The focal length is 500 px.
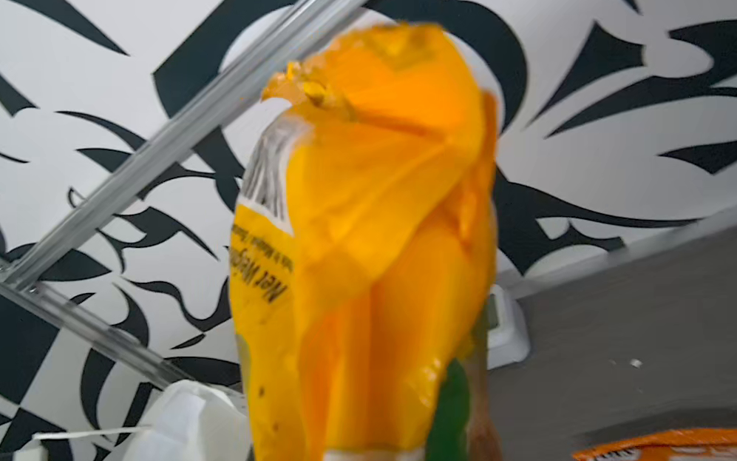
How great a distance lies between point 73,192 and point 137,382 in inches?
16.08

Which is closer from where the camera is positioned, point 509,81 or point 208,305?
point 509,81

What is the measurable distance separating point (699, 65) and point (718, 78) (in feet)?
0.073

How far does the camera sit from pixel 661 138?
513 mm

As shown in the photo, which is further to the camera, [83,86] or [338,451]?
[83,86]

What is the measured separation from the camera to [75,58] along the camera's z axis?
0.483 metres

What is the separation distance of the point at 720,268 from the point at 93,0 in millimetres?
646

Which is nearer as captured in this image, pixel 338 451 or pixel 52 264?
pixel 338 451

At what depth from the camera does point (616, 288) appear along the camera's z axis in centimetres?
56.7

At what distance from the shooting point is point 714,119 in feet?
1.620

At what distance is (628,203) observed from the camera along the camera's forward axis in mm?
569

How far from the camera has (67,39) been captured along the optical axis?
0.470 metres

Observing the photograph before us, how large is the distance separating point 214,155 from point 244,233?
51.5 centimetres

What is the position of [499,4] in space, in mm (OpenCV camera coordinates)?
(111, -184, 434)

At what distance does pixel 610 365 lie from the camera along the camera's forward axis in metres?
0.526

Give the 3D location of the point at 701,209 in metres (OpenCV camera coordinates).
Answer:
(0.348, -0.023, 0.564)

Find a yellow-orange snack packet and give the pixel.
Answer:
(368, 255)

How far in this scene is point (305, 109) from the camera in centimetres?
8.5
